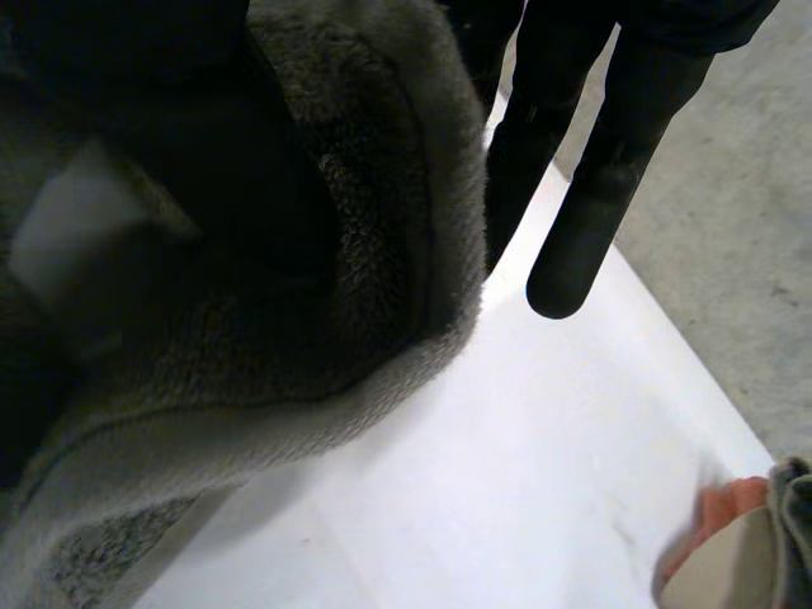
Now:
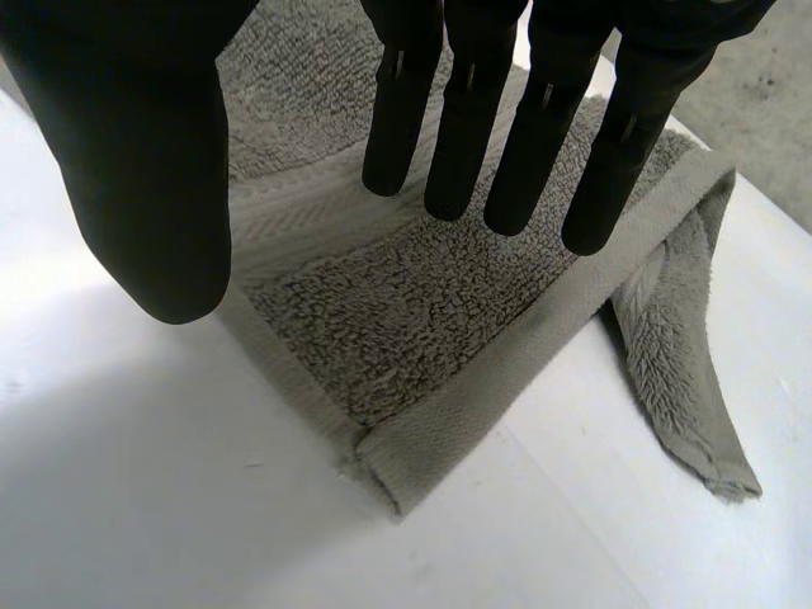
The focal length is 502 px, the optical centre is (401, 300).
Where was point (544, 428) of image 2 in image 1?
[366, 528]
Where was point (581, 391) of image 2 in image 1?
[409, 486]
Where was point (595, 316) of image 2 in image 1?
hidden
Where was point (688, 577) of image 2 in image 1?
out of view
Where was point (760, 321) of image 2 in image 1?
[589, 397]
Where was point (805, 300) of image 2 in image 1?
[632, 370]
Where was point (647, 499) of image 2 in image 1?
[448, 590]
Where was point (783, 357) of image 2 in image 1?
[600, 432]
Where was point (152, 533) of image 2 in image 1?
out of view
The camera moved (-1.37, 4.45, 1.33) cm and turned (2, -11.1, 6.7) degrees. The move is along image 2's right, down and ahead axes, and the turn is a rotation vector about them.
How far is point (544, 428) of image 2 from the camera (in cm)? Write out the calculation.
Same point in image 1: (366, 528)
Lens distortion: small
Without the rotation = (366, 528) rotated by (-2, 11.1, -6.7) degrees = (492, 549)
Shift in y = 549 - 428 = 121 px
Pixels from centre = 549 - 300 = 249 px
Depth = (focal length * move down - pixels from centre * move ahead) / shift = (502 * 4.45 - 249 * 1.33) / 121 = (2233.9 - 331.17) / 121 = 1902.73 / 121 = 15.7 cm
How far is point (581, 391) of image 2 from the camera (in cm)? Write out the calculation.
Same point in image 1: (409, 486)
Lens distortion: small
Without the rotation = (409, 486) rotated by (-2, 11.1, -6.7) degrees = (532, 503)
Shift in y = 503 - 391 = 112 px
Pixels from centre = 503 - 300 = 203 px
Depth = (focal length * move down - pixels from centre * move ahead) / shift = (502 * 4.45 - 203 * 1.33) / 112 = (2233.9 - 269.99) / 112 = 1963.91 / 112 = 17.5 cm
